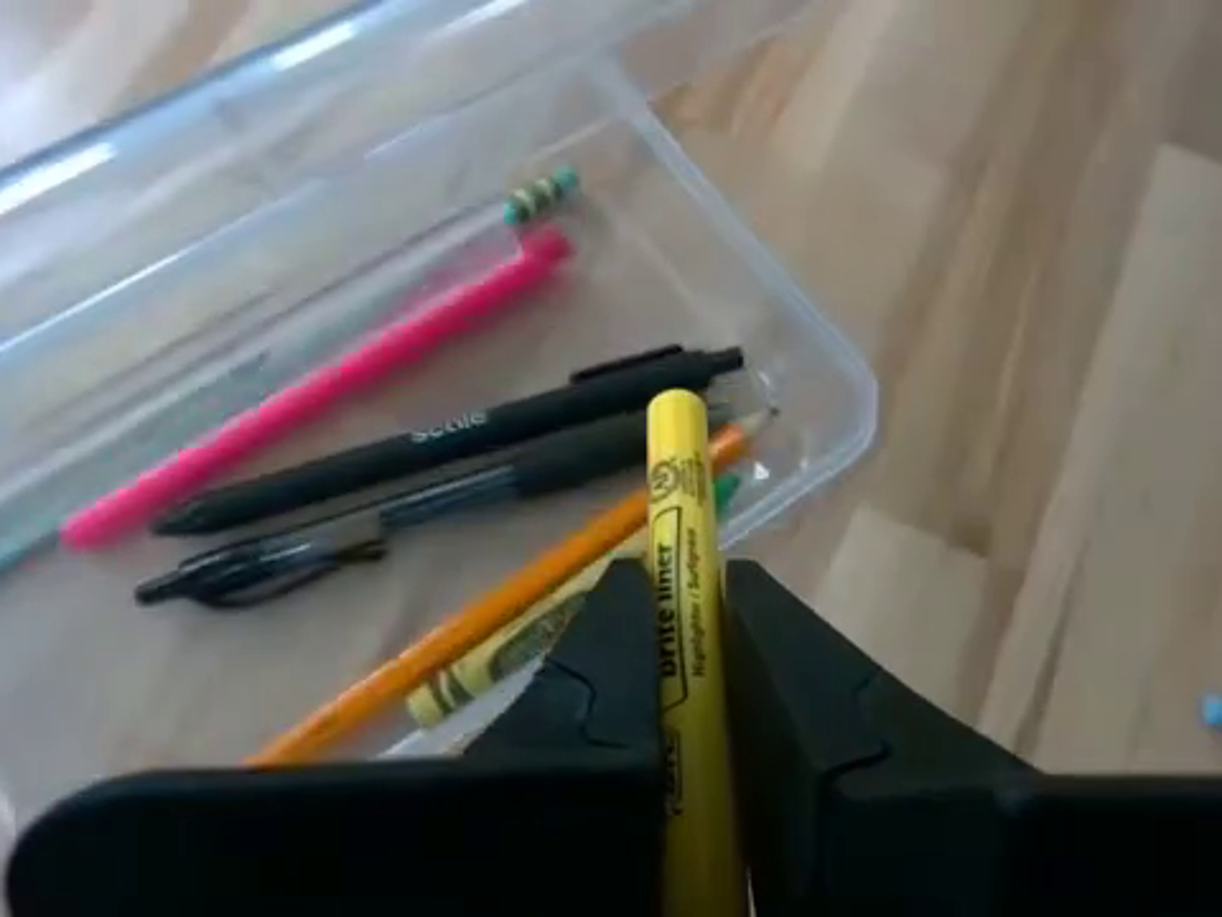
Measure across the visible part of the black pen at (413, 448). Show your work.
Real size ~ 14.6 cm
Edges: (155, 524), (742, 353)
Size in pixels = sqrt((742 - 155)**2 + (524 - 353)**2) = 611 px
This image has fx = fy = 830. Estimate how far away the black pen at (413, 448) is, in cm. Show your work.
Depth = focal length * real size / size in pixels = 830 * 14.6 / 611 = 19.8 cm
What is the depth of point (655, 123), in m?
0.241
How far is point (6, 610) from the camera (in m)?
0.191
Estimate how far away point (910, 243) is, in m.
0.228
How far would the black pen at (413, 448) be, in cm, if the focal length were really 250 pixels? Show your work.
Depth = focal length * real size / size in pixels = 250 * 14.6 / 611 = 6.0 cm
